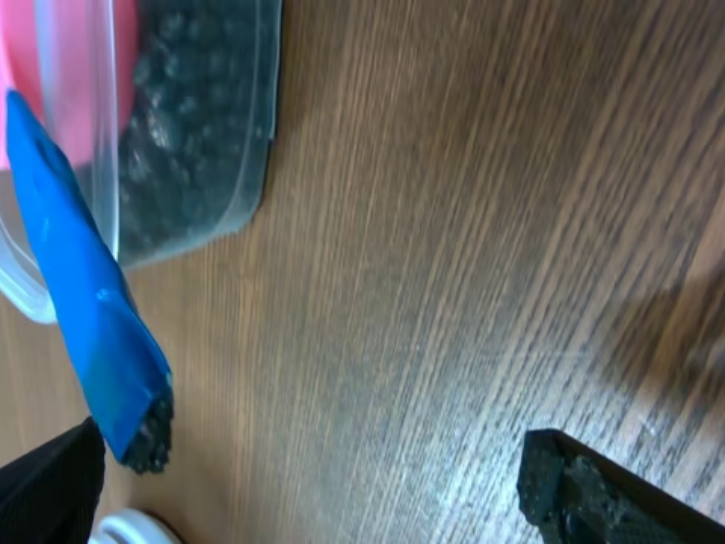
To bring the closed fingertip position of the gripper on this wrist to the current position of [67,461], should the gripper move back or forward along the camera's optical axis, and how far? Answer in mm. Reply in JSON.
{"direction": "back", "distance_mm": 18}

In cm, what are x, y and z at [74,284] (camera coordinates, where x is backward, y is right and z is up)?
(-7.2, -4.5, -0.2)

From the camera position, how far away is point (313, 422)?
0.18 m

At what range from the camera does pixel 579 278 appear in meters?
0.11

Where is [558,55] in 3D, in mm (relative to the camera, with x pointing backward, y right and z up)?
(-105, 41, 45)

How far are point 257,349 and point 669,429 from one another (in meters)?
0.14

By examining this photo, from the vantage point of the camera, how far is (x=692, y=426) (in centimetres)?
10.3

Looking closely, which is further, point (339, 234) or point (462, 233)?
point (339, 234)

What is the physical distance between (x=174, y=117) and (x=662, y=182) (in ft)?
0.37

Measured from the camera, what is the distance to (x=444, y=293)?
13.4cm

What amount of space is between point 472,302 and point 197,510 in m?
0.21

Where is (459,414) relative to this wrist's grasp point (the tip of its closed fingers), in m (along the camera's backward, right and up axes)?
(-0.043, 0.035, -0.005)

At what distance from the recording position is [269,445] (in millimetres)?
200

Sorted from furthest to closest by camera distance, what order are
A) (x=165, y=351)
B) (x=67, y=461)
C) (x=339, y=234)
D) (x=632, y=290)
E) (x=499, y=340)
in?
1. (x=165, y=351)
2. (x=339, y=234)
3. (x=499, y=340)
4. (x=632, y=290)
5. (x=67, y=461)

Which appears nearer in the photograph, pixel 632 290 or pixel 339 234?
pixel 632 290

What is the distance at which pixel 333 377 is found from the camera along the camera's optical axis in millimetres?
168

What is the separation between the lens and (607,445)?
11.5 cm

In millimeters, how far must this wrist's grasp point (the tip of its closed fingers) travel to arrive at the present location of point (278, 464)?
116

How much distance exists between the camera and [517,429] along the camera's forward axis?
0.13m

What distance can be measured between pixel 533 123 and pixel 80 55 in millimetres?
95

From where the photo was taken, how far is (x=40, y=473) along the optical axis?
0.07 metres

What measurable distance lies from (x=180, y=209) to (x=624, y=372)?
4.67 inches

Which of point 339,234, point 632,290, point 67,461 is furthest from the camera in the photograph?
point 339,234

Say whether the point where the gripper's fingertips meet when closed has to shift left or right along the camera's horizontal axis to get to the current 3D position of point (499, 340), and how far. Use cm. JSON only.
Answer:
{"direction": "right", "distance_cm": 4.3}

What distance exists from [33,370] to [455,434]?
42.6 centimetres

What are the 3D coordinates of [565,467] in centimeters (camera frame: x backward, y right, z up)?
(-8.6, 3.4, -3.3)

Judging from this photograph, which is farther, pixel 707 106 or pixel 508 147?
pixel 508 147
